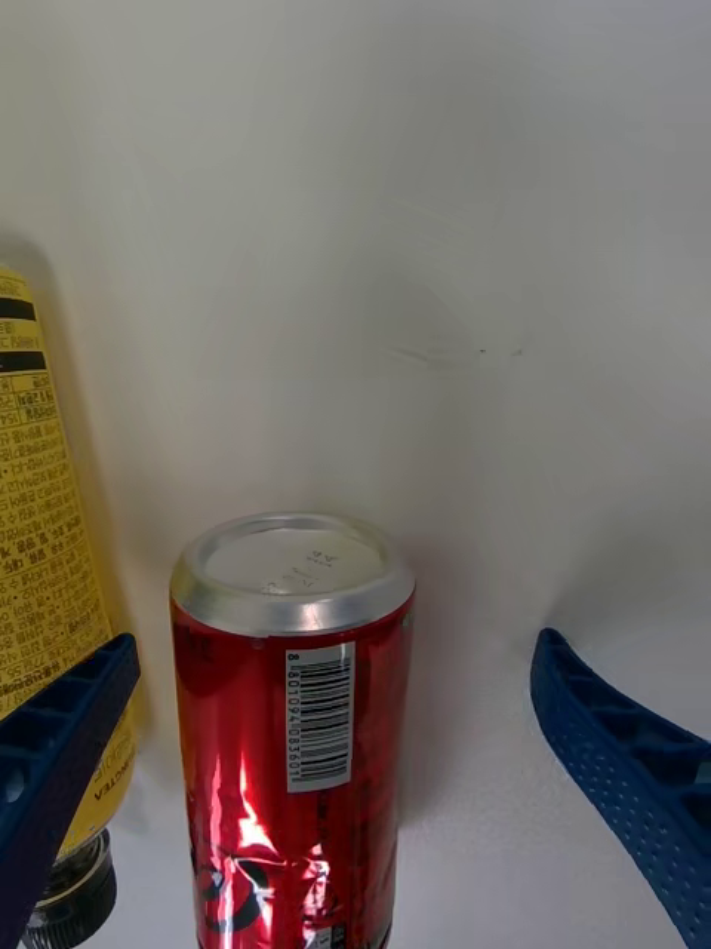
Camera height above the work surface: 5.1 in
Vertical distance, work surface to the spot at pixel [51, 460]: 0.8 in
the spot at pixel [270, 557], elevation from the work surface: 1.1 in
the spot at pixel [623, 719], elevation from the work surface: 1.1 in
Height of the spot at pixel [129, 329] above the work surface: 0.0 in
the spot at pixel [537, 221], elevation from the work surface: 0.0 in
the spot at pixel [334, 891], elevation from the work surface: 1.8 in
